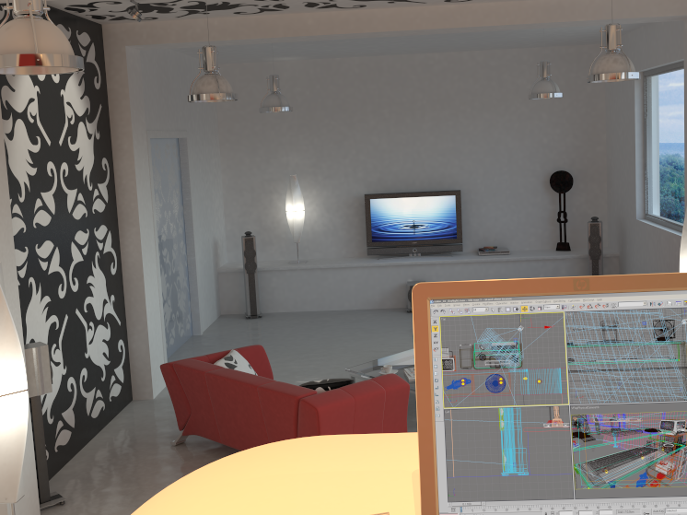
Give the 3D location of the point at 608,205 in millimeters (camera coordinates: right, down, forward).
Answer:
(3743, -728, 11411)

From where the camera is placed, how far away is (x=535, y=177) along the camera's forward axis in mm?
11500

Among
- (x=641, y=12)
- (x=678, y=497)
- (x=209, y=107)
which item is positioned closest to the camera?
(x=678, y=497)

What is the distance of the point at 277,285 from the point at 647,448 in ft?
34.2

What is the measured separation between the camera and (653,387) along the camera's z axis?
1.09 m

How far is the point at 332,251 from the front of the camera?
11.9 m

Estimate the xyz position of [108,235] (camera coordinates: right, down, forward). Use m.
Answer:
(-2.11, -0.20, 7.39)

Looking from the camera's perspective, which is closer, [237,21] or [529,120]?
[237,21]

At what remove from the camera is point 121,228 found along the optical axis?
765 centimetres

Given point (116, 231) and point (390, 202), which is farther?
point (390, 202)

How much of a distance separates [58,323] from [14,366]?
1.71 m

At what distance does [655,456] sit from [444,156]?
1066 centimetres

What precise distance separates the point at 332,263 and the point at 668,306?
10340 millimetres

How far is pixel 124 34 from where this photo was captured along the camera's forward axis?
24.2ft

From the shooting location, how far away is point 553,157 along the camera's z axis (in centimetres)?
1144

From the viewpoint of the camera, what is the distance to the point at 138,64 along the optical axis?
305 inches

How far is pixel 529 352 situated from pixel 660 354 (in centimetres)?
18

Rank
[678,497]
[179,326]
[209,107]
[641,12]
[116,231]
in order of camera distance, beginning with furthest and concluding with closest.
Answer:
[209,107] → [179,326] → [116,231] → [641,12] → [678,497]

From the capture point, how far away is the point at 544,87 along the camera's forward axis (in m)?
8.77

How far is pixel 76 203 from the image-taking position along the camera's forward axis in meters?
6.73

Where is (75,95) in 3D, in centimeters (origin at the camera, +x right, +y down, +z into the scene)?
(-221, -134, 677)

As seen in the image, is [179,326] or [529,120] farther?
[529,120]

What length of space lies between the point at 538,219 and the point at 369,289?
8.62 ft
